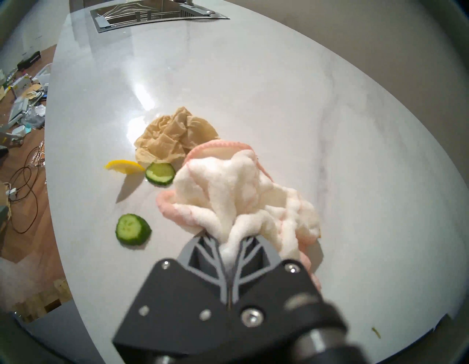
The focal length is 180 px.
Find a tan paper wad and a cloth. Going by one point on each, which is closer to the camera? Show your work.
Tan paper wad: at (175, 139), depth ~ 17.6 cm
Cloth: at (227, 197), depth ~ 9.7 cm
Depths: 9.7 < 17.6
Closer: cloth
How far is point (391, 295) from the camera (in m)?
0.148
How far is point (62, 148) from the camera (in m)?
0.173
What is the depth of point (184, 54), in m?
0.338
